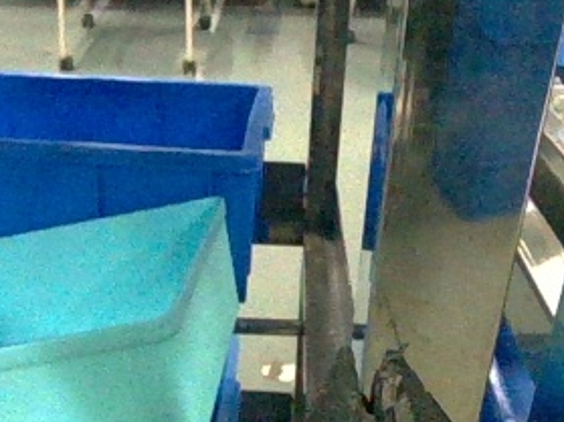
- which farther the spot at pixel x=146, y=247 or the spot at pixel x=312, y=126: The spot at pixel x=312, y=126
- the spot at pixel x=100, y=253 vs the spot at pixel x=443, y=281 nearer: The spot at pixel x=443, y=281
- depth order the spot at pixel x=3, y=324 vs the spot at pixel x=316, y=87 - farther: The spot at pixel x=316, y=87
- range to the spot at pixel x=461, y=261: 8.4 inches
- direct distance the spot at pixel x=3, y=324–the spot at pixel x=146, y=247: 6.2 inches
